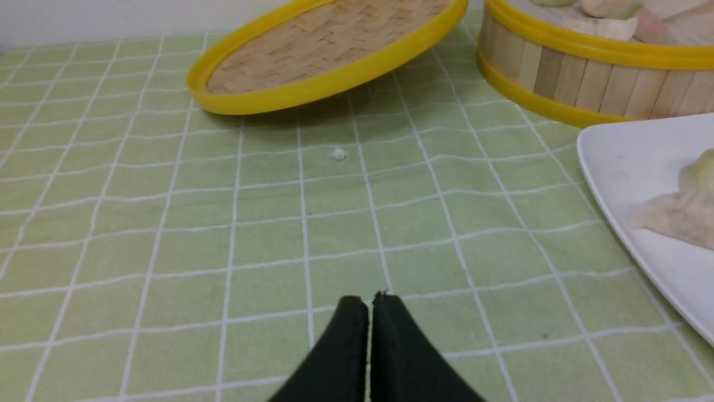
### What distance separates the surface at (38, 253) from the surface at (395, 150)? I need it in mm. Format: JSON
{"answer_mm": 253}

### What distance separates the surface at (150, 313) from the surface at (212, 322)? I need it in mm. Format: JSON
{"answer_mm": 37}

### What distance separates the surface at (30, 346) from the surface at (189, 194)? I need it in mm. Format: JSON
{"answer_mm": 134}

